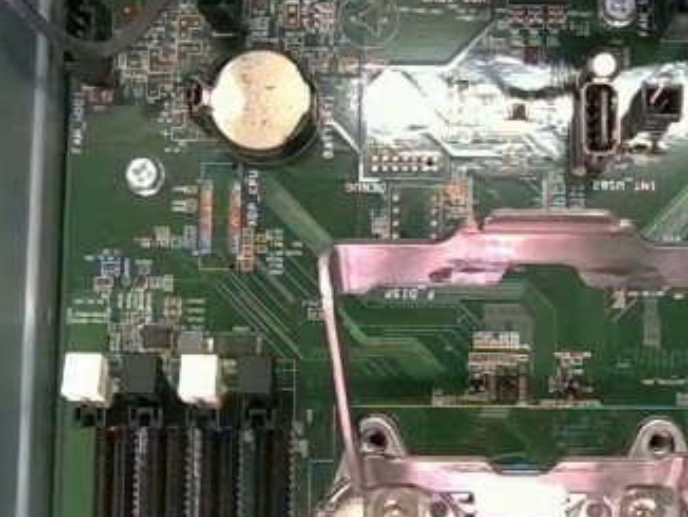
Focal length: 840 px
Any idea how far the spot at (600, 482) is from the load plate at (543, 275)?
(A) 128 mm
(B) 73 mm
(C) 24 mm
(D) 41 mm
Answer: D
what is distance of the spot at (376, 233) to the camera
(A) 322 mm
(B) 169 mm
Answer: B
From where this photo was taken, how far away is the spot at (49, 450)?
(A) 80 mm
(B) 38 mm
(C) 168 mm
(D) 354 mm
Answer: C
